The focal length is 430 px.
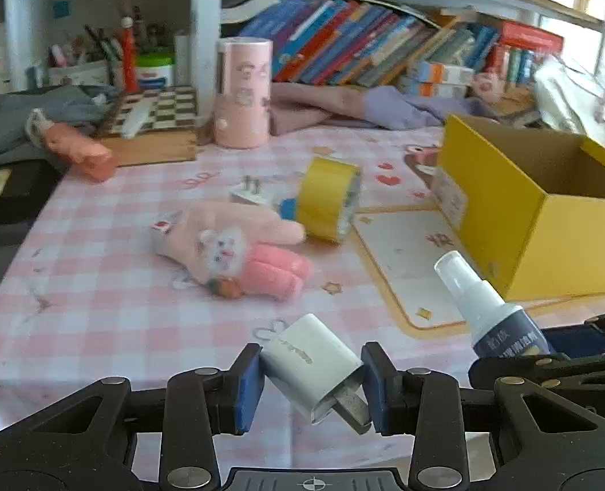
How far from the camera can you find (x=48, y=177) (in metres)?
0.514

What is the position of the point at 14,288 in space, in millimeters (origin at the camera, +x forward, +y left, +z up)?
(336, 272, -40)

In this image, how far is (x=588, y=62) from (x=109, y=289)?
117.4 centimetres

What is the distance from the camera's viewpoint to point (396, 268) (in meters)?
0.406

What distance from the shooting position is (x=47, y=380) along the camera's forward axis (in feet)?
0.866

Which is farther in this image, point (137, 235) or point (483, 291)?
point (137, 235)

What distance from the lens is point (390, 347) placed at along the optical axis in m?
0.321

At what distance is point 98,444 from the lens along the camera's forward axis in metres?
0.065

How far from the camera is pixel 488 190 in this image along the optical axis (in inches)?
15.56

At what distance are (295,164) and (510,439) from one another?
546 mm

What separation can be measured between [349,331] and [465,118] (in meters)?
0.313

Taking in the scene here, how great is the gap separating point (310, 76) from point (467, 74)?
0.344 m

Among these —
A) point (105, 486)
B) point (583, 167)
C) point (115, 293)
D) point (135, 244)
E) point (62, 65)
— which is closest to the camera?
point (105, 486)

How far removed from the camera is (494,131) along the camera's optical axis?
1.613ft

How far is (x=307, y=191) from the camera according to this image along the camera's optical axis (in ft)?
1.264

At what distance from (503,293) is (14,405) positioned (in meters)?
0.441

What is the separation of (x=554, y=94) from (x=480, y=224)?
0.510m

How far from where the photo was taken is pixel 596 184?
486 millimetres

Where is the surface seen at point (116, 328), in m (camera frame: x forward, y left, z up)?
(0.315, 0.149, -0.066)

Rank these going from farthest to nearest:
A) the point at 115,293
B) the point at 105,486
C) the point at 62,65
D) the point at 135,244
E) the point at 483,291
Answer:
the point at 62,65, the point at 135,244, the point at 115,293, the point at 483,291, the point at 105,486

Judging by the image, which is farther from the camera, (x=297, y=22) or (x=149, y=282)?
(x=297, y=22)

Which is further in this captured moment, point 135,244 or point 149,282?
point 135,244

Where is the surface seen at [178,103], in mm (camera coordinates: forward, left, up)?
(661, 207, 235)
